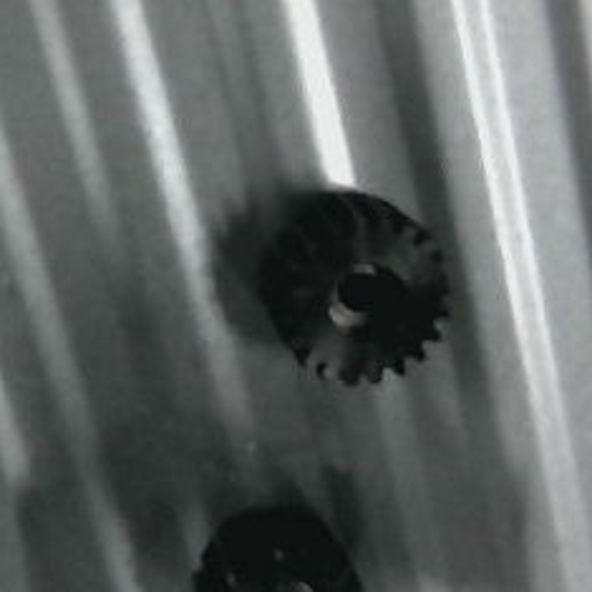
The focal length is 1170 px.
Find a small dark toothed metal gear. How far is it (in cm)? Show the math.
Pixel: (353, 275)
Opposite edges: (279, 232), (426, 343)
Size in pixels = √((426 - 279)² + (343 - 232)²) = 184 px
True size ≈ 2.3 cm
Depth = focal length · true size / size in pixels = 1170 · 2.3 / 184 = 14.6 cm
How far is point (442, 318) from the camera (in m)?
0.144
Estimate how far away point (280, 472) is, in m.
0.159
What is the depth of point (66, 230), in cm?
14.8
